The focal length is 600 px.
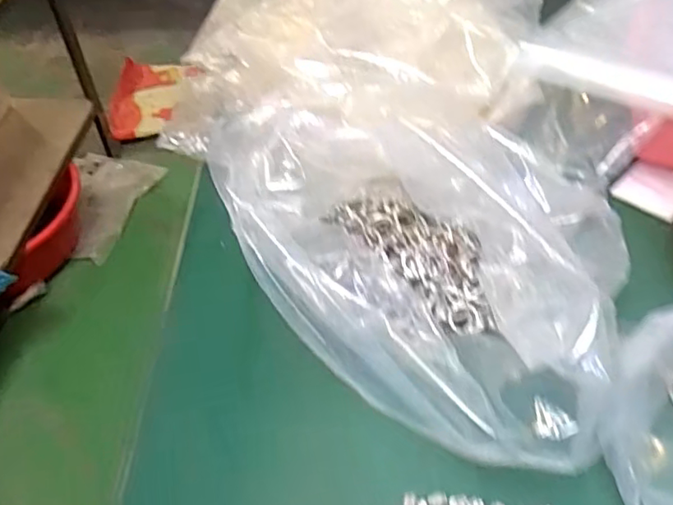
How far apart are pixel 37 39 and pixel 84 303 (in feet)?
4.232

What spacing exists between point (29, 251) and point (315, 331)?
1.142 meters

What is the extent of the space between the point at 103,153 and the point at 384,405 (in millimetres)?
1597

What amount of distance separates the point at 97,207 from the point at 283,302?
4.491 ft

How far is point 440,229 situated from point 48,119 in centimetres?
131.0

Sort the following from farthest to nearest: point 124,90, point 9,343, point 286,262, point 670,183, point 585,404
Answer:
point 124,90 > point 9,343 > point 670,183 > point 286,262 > point 585,404

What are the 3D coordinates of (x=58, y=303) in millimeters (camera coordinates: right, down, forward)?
(-643, 118, 1379)

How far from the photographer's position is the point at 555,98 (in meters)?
0.541

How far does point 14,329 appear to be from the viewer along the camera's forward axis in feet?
4.237

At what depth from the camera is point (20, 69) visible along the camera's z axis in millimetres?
1949

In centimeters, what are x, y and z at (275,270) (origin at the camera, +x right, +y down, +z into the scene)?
(-3.4, 0.9, 32.8)

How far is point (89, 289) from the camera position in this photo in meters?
1.412

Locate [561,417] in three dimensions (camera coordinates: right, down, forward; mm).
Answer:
(104, 76, 287)

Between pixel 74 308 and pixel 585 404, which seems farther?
pixel 74 308

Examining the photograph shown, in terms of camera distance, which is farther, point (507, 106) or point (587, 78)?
point (507, 106)

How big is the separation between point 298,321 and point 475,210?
0.124m

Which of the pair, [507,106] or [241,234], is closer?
[241,234]

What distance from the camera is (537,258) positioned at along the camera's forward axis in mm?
341

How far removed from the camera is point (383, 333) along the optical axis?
0.324 meters

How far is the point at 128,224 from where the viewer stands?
1533 millimetres

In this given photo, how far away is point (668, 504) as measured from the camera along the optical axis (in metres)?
0.332

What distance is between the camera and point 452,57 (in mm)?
522

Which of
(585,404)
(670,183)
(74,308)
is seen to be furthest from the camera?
(74,308)
